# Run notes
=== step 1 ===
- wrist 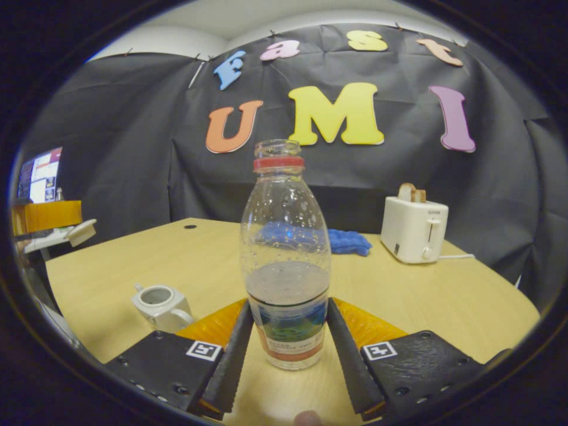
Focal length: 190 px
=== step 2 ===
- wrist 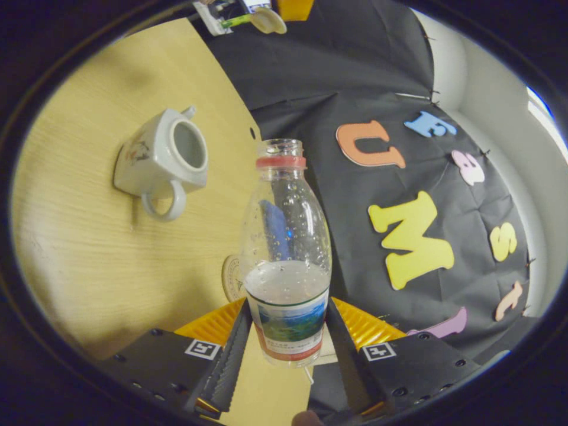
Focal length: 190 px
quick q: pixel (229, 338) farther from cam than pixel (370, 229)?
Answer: No.
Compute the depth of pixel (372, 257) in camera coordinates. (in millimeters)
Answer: 586 mm.
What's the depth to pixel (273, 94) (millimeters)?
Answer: 881 mm.
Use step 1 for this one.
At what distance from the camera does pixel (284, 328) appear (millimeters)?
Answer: 102 mm.
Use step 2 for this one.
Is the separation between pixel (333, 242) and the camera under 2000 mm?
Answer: Yes.
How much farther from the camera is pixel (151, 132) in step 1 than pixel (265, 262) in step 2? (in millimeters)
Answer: 769 mm.
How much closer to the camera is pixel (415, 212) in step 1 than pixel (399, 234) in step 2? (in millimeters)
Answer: 241 mm.
